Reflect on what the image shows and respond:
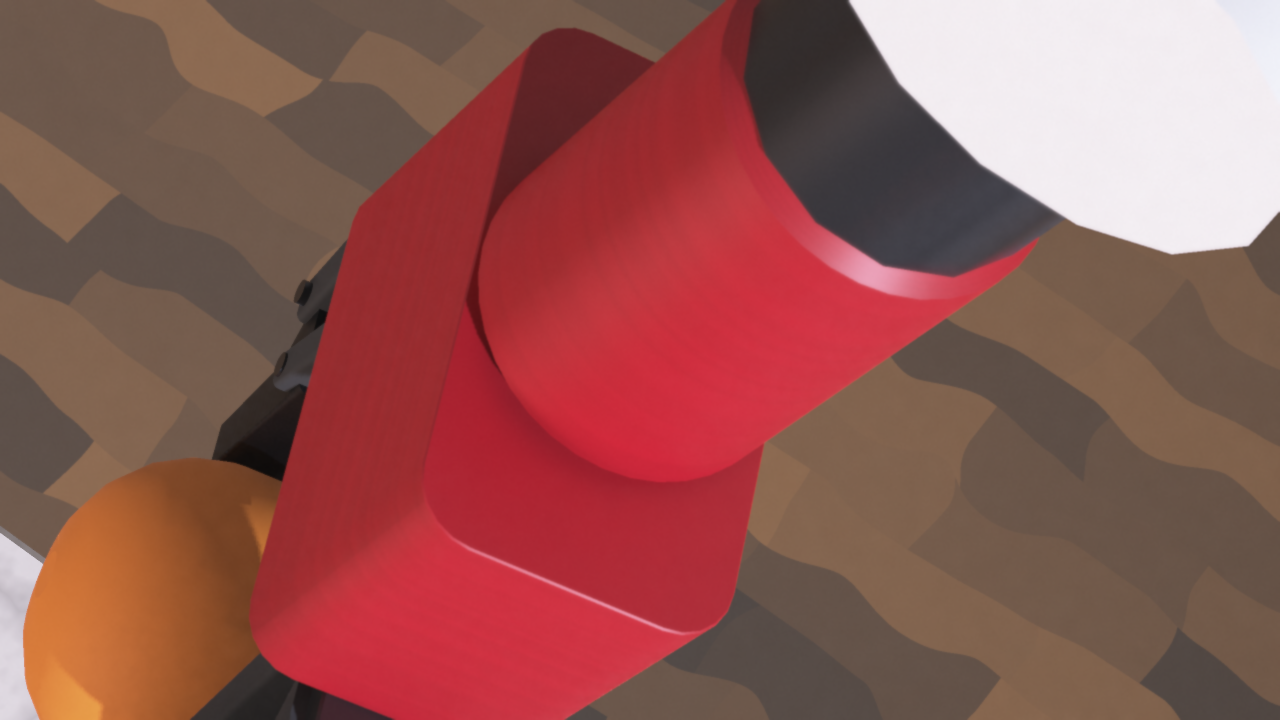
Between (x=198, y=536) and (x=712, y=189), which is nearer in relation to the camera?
(x=712, y=189)

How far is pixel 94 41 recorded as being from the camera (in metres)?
2.069

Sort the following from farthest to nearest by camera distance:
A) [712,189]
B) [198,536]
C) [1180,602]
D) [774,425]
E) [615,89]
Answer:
[1180,602] → [198,536] → [615,89] → [774,425] → [712,189]

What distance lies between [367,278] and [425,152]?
22 mm

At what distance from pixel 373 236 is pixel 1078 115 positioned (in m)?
0.193

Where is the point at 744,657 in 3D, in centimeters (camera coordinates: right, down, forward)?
(5.1, 14.4, 189.8)

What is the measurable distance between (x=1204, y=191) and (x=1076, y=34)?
0.079 feet

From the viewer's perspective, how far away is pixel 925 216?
0.488 m

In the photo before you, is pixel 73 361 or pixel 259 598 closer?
pixel 259 598

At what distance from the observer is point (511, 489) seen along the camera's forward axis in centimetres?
55.3

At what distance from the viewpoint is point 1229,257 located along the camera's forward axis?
79.14 inches

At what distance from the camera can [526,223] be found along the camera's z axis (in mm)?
549

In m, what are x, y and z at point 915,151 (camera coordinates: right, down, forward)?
(0.034, -0.025, 0.478)

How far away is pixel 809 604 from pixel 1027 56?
147.5 cm

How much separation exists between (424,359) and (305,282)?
12.5 cm

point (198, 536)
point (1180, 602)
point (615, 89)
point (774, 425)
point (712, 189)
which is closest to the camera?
point (712, 189)

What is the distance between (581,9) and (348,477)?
1.518 metres

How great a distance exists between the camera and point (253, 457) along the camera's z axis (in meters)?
0.704

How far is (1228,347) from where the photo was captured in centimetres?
198.4

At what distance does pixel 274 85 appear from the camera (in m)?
2.057

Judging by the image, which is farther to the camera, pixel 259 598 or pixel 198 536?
pixel 198 536

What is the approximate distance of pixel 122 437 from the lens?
195.4 cm

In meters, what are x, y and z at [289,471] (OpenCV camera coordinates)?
(-0.054, 0.017, 0.607)
